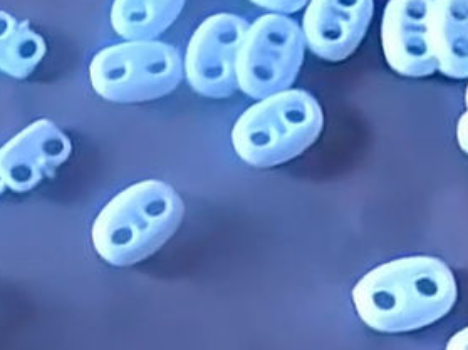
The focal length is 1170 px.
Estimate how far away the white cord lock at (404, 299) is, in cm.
26.4
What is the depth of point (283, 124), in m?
0.28
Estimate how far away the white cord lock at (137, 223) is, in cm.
27.4
